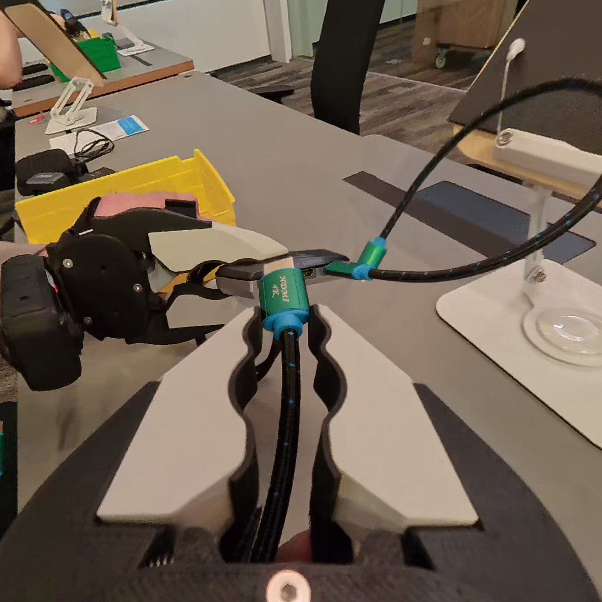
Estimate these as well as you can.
depth from camera for the surface at column 92, row 310
A. 0.239 m
B. 0.121 m
=> A. 0.239 m
depth from camera for the surface at column 289, row 485
A. 0.055 m
B. 0.030 m
C. 0.099 m
D. 0.181 m
=> C. 0.099 m
depth from camera for the surface at column 401, row 469
A. 0.136 m
B. 0.269 m
C. 0.529 m
D. 0.069 m
=> D. 0.069 m
